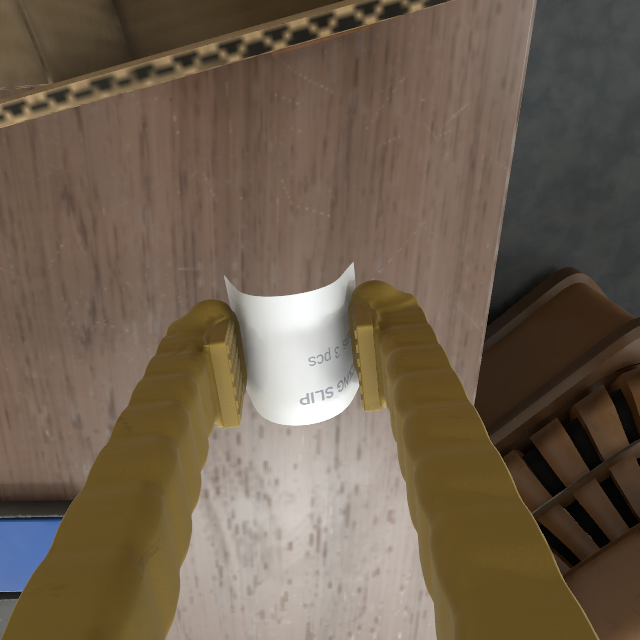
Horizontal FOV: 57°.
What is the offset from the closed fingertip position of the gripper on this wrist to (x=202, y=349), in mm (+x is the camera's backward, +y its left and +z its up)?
(32, 31, -1)

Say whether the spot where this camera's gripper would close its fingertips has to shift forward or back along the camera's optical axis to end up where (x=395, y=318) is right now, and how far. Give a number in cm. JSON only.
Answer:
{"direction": "back", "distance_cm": 2.9}

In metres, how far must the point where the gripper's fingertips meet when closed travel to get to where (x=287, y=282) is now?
0.11

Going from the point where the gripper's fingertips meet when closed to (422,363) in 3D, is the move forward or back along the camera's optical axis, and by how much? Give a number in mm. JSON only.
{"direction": "back", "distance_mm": 69}

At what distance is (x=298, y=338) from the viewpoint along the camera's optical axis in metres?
0.21

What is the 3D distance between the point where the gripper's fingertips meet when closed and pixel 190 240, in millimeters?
124

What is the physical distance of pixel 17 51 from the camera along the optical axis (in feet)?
0.53

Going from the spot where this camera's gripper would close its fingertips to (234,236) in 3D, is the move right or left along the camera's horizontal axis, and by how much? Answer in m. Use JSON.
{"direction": "left", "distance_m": 0.039}

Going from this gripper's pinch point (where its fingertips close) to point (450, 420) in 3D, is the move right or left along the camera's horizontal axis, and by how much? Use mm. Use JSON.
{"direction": "right", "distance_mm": 38}

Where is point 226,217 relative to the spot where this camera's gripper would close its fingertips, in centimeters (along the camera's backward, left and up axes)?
(-8.9, 4.2, 6.6)

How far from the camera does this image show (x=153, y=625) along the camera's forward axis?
0.337ft

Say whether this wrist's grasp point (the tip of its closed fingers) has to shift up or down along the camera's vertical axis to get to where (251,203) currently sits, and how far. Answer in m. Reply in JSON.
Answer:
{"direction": "up", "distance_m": 0.073}

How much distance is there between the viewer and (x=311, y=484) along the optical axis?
39.5 cm

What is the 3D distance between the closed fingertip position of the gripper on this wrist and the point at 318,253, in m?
0.11

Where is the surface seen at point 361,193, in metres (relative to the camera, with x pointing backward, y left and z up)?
(-0.322, -0.023, 0.070)

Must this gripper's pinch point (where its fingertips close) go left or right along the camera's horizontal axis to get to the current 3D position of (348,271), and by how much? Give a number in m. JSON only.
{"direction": "right", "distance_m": 0.021}

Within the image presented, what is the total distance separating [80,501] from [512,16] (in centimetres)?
29.5

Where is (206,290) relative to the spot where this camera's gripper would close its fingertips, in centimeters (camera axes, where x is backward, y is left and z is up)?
(-10.4, 5.6, 2.6)

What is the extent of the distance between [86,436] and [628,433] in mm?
799

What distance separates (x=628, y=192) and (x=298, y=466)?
1068 millimetres
